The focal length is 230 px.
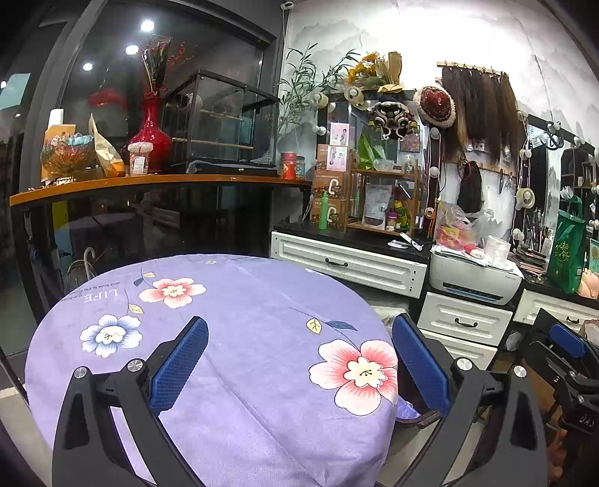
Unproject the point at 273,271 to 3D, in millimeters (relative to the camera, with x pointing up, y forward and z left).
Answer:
(-58, 662, 78)

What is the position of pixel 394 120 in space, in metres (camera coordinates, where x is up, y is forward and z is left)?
(0.684, 0.983, -0.488)

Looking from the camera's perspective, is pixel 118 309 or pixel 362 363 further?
pixel 118 309

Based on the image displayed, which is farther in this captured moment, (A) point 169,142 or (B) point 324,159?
(B) point 324,159

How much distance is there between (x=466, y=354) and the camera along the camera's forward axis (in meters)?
0.746

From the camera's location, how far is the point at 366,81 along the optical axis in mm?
1037

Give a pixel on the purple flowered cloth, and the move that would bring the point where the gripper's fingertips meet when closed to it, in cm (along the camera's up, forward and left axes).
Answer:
(240, 322), offset (-9.8, 27.7, 11.2)

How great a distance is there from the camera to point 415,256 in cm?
84.2

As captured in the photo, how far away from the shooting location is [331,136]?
1229 mm

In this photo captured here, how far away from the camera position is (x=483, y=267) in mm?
642

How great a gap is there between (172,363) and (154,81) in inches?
48.35

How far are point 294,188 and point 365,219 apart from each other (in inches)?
25.43

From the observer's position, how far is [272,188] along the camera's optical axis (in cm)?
169.6

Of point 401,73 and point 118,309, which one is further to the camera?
point 401,73

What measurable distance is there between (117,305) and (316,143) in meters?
1.386

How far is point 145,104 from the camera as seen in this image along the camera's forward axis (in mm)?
733

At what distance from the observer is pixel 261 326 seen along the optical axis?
15.91 inches

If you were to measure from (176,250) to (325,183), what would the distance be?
1.384 m
